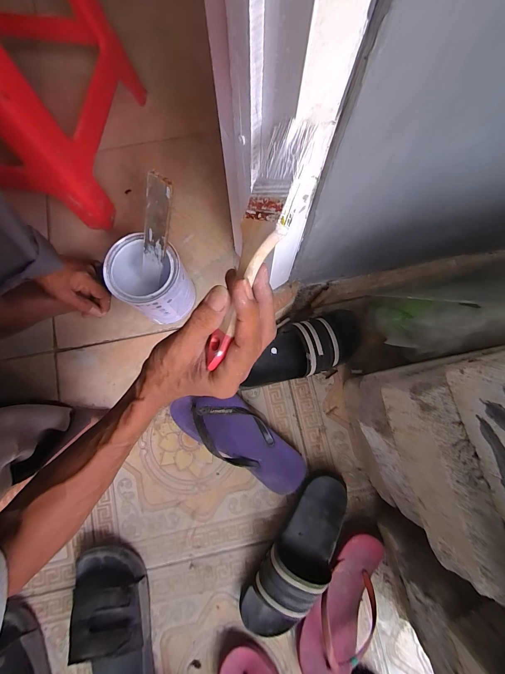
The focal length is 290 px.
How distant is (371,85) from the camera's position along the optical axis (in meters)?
0.185

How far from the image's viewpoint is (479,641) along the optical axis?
0.273m

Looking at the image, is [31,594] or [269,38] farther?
[31,594]

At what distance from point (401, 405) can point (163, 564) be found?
488 millimetres

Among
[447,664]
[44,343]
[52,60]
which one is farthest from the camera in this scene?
[52,60]

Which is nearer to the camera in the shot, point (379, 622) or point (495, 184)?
point (495, 184)

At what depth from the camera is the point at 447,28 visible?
16.6cm

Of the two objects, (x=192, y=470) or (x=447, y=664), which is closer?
(x=447, y=664)

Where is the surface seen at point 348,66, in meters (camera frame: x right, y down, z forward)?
(0.057, -0.162, 0.172)

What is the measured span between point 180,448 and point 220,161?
1.830 ft

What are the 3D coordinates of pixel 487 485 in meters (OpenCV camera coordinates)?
(0.196, 0.124, 0.240)

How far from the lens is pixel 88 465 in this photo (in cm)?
26.3

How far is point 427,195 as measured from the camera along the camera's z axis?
13.63 inches

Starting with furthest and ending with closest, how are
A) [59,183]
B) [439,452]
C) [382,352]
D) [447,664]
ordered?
[382,352]
[59,183]
[447,664]
[439,452]

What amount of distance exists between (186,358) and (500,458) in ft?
0.825

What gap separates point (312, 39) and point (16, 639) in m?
0.802

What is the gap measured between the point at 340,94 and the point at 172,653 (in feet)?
2.456

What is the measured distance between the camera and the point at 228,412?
0.490 m

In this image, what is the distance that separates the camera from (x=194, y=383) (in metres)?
0.227

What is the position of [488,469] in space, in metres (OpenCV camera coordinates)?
(0.192, 0.108, 0.234)

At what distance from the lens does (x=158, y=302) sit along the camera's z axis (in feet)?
1.302

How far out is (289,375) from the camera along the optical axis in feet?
1.751

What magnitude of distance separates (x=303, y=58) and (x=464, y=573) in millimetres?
422
